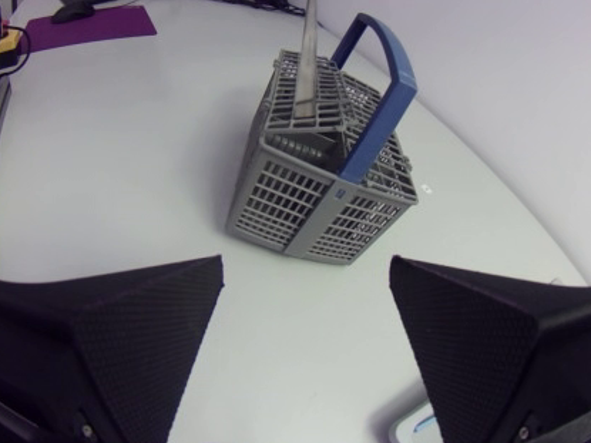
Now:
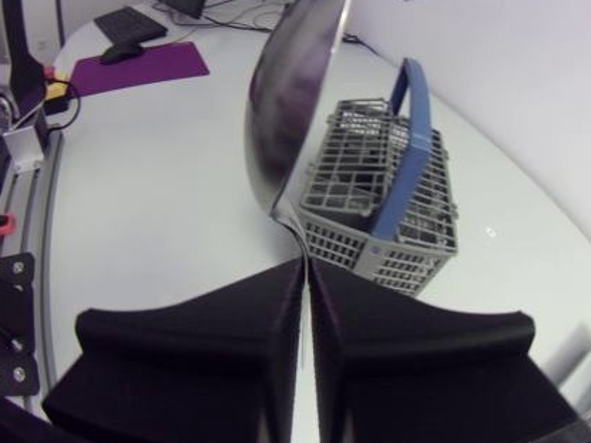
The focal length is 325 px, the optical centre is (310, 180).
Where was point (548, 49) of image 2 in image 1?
[493, 25]
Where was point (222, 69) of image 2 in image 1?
[170, 30]
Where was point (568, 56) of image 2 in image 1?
[513, 33]
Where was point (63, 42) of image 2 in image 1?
[15, 4]
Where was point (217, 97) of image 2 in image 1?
[163, 57]
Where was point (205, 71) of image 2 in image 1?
[153, 32]
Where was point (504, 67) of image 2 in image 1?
[448, 41]
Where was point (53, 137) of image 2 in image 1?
[1, 85]
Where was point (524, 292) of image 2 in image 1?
[468, 245]
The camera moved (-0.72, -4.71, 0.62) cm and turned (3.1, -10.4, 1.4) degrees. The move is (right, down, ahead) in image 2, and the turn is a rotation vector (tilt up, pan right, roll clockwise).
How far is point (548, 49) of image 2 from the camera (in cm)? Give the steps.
In image 1: (493, 25)
Lens distortion: too large to triangulate
Estimated depth ≈ 51.2 cm
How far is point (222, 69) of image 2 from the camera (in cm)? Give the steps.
In image 1: (170, 30)
Lens distortion: too large to triangulate
Estimated depth ≈ 72.6 cm
